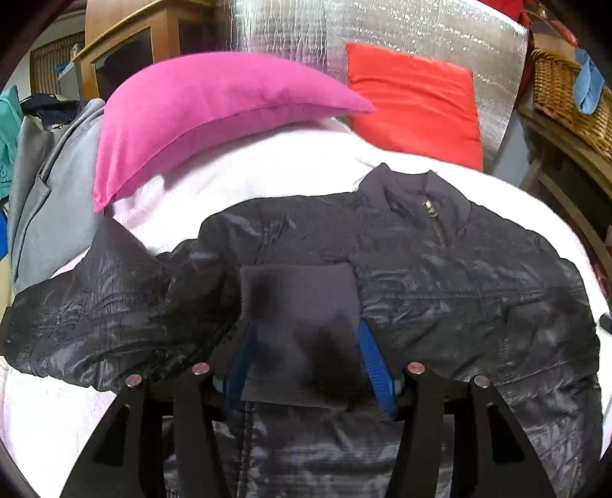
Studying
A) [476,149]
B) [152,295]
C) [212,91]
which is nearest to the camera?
[152,295]

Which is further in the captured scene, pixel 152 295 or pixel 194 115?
pixel 194 115

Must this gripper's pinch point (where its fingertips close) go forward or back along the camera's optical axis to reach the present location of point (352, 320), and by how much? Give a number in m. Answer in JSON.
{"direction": "forward", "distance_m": 0.022}

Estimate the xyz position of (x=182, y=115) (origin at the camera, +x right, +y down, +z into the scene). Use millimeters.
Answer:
(-137, -161, 195)

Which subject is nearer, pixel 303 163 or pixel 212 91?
pixel 212 91

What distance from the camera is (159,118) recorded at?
18.3cm

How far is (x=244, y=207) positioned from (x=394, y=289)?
170 mm

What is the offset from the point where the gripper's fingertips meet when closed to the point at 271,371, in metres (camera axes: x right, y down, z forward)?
(-0.021, 0.032, 0.001)

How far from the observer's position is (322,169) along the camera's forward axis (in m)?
0.32

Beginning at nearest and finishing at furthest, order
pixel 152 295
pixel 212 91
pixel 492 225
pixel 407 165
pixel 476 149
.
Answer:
pixel 152 295
pixel 212 91
pixel 492 225
pixel 407 165
pixel 476 149

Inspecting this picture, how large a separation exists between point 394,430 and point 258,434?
0.08 meters

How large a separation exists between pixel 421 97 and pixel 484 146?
0.35 m

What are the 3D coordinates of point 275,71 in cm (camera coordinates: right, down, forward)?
(-4.2, -25.1, 23.3)

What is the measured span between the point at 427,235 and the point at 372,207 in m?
0.07

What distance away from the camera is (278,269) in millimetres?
170

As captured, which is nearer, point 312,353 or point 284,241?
point 312,353

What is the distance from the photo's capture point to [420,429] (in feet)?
0.15

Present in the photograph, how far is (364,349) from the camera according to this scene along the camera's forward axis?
101 millimetres

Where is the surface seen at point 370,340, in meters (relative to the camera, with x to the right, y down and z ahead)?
(0.028, 0.034, 0.096)

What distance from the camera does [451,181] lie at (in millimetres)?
353

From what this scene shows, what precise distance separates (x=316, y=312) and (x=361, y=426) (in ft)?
0.27

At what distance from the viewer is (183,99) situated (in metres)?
0.19

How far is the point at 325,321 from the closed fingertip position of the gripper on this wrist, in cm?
2.5

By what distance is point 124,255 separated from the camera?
0.471 ft

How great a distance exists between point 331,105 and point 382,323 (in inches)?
11.09

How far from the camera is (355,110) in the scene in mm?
286

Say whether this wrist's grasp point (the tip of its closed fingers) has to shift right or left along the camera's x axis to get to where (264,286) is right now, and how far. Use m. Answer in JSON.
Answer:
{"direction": "left", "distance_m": 0.029}
